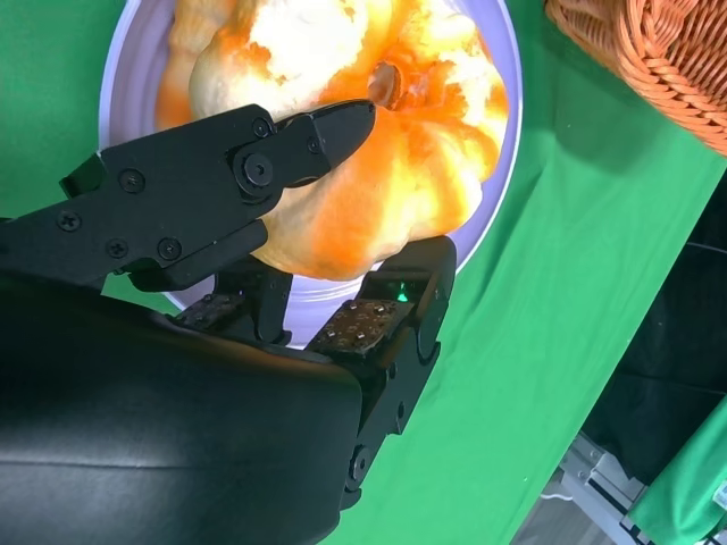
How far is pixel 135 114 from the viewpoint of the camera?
148mm

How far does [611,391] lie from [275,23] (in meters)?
0.783

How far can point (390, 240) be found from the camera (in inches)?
4.53

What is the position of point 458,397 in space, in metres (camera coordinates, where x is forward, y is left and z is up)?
(0.336, -0.067, -0.097)

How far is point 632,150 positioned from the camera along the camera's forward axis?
31.4cm

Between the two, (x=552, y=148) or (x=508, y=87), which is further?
(x=552, y=148)

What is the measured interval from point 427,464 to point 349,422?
311 mm

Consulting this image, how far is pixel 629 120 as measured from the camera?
0.983ft

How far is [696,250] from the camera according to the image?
2.105ft

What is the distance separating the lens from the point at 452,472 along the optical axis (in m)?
0.379

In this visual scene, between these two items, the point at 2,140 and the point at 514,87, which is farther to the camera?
the point at 514,87

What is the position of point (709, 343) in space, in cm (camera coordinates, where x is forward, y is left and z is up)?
(62.5, -48.6, -10.3)

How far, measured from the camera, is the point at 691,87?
194 millimetres

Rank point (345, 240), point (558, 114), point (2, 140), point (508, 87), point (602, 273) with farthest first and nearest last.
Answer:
point (602, 273) → point (558, 114) → point (508, 87) → point (2, 140) → point (345, 240)

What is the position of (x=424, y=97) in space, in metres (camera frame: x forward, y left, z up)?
(0.126, -0.016, 0.050)

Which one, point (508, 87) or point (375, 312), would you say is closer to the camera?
point (375, 312)

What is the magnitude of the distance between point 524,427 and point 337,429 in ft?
1.253

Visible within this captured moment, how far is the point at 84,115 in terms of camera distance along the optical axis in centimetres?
15.4

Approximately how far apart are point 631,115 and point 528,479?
36.4 centimetres

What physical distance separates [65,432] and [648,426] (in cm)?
79.8

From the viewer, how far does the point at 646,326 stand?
68.6 cm

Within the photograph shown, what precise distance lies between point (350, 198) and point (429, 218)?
27 mm

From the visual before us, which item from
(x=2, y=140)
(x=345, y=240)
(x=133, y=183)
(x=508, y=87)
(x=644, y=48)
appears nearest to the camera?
(x=133, y=183)
